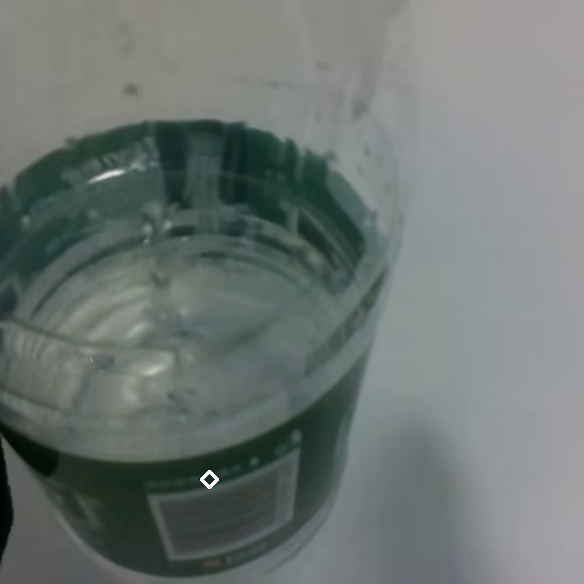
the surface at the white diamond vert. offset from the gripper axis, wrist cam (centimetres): up: 1.7
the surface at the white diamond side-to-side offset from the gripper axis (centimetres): left: 1.5
